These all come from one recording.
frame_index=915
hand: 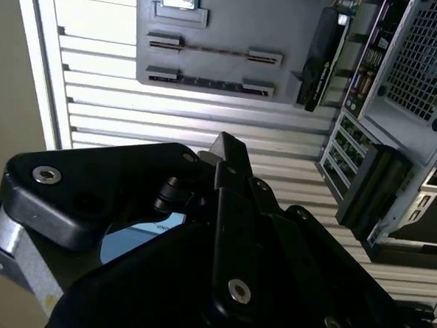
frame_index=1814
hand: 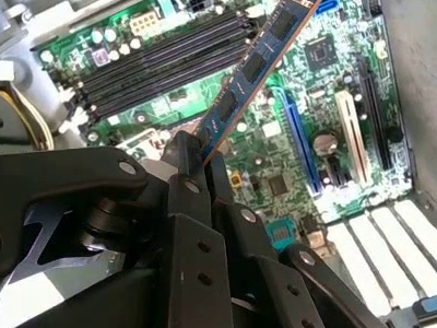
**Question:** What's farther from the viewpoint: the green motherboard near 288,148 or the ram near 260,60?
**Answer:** The green motherboard

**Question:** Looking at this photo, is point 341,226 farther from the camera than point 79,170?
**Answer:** Yep

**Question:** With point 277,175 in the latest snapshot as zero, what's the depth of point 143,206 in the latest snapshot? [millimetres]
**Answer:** -278 millimetres

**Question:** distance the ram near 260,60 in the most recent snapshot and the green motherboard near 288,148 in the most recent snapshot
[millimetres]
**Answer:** 230 millimetres

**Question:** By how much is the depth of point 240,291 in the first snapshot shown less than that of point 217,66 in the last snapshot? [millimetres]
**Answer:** 264 millimetres

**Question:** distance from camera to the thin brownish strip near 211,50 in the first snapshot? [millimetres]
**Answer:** 320 millimetres

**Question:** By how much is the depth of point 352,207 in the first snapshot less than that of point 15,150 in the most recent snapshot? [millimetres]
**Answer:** 75 millimetres

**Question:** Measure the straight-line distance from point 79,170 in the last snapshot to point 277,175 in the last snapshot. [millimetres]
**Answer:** 300 millimetres

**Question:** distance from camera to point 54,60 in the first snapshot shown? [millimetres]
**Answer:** 329 millimetres

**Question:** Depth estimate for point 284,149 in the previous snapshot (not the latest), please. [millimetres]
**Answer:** 400 millimetres

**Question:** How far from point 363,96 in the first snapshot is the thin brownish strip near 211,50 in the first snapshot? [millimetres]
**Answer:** 173 millimetres

